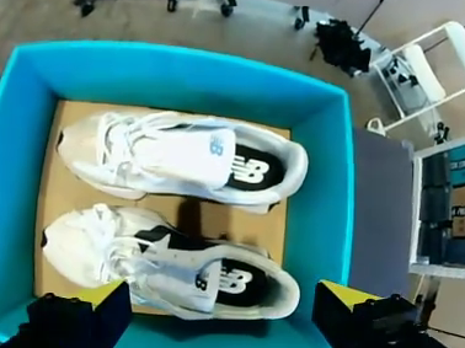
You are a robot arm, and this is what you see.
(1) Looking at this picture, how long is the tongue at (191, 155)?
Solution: Best guess, 9.2 cm.
